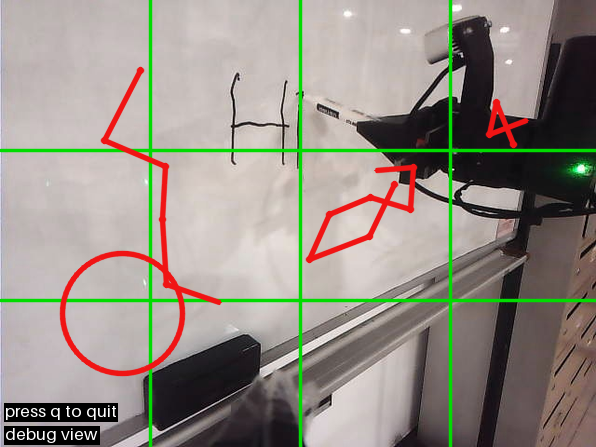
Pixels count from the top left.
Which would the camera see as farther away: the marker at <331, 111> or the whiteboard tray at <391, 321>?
the whiteboard tray
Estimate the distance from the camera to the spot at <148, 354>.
~16.0 inches
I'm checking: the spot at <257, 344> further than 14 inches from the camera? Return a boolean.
true
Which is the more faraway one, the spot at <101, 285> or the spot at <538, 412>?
the spot at <538, 412>
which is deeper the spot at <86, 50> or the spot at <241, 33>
the spot at <241, 33>
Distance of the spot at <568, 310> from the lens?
~44.9 inches
